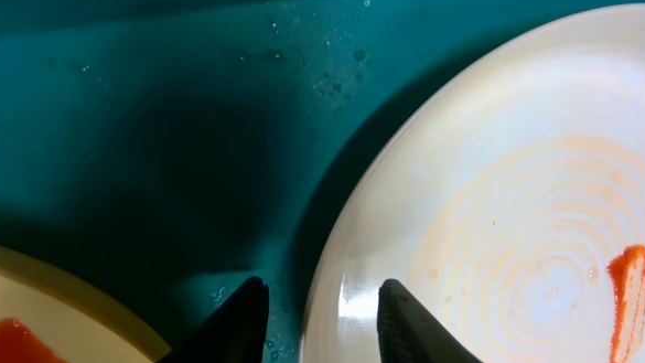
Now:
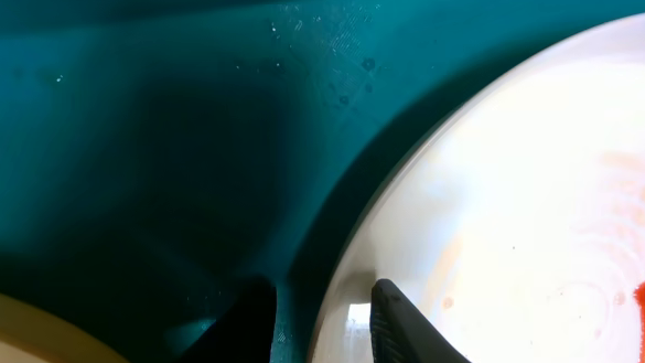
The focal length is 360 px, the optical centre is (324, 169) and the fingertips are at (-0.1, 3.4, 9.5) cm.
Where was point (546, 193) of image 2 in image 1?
[522, 173]
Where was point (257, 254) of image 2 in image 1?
[253, 241]
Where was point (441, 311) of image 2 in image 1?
[427, 282]
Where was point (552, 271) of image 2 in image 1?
[530, 247]
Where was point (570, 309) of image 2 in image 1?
[547, 282]
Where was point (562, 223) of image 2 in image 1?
[538, 201]
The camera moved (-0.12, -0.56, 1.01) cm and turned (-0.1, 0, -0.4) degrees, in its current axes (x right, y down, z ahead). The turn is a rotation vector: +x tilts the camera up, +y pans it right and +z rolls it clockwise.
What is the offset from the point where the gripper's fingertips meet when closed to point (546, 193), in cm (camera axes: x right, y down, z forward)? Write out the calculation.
In image 1: (522, 173)
Lens distortion: small
Without the rotation = (522, 173) rotated by (0.1, 0, 0.4) degrees = (522, 174)
Shift in x = 522 − 546 = -24 px
Pixels from centre = 522 − 324 = 198 px
Depth = (focal length × move right − pixels from centre × move ahead) / shift = (360 × (-0.12) − 198 × 1.01) / (-24) = (-43.2 − 199.98) / (-24) = -243.18 / (-24) = 10.1 cm
Right of the camera = (x − centre x) × depth / focal length = (546 − 324) × 10.1 / 360 = 6.2 cm
Down from the camera = (y − centre y) × depth / focal length = (193 − 169) × 10.1 / 360 = 0.7 cm
From the fingertips = (right, down, depth) − fingertips = (6.2, 0.7, 10.1) − (-0.1, 3.4, 9.5) = (6.3, -2.7, 0.6) cm
Between the fingers? no
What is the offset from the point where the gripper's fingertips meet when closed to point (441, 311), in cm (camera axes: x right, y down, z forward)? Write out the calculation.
In image 1: (427, 282)
Lens distortion: small
Without the rotation = (427, 282) rotated by (0.1, 0, 0.4) degrees = (426, 282)
Shift in y = 282 − 311 = -29 px
Pixels from centre = 282 − 169 = 113 px
Depth = (focal length × move down − pixels from centre × move ahead) / shift = (360 × (-0.56) − 113 × 1.01) / (-29) = (-201.6 − 114.13) / (-29) = -315.73 / (-29) = 10.9 cm
Right of the camera = (x − centre x) × depth / focal length = (441 − 324) × 10.9 / 360 = 3.5 cm
Down from the camera = (y − centre y) × depth / focal length = (311 − 169) × 10.9 / 360 = 4.3 cm
From the fingertips = (right, down, depth) − fingertips = (3.5, 4.3, 10.9) − (-0.1, 3.4, 9.5) = (3.6, 0.9, 1.4) cm
Between the fingers? maybe
